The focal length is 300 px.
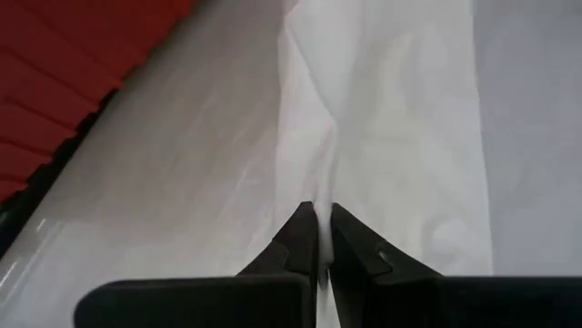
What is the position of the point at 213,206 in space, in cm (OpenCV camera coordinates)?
(-7.2, 3.5, 26.6)

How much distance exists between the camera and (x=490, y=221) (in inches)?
8.78

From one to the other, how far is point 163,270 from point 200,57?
222mm

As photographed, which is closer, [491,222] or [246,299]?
[246,299]

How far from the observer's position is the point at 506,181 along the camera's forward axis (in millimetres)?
230

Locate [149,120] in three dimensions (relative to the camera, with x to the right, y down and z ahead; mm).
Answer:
(-153, -49, 311)

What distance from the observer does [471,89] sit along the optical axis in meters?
0.258

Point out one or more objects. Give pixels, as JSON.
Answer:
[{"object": "whitish cloth", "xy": [325, 193]}]

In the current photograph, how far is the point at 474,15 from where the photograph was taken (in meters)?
0.278

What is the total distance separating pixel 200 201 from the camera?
270 mm

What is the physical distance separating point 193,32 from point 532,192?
1.201 feet

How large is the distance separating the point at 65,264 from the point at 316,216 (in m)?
0.300

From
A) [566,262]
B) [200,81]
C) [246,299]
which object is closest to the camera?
[246,299]

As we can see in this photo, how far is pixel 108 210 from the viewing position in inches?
11.28

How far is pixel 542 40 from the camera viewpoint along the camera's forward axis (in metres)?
0.259

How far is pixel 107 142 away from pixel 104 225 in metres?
0.090

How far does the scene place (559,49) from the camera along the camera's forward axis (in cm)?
25.4
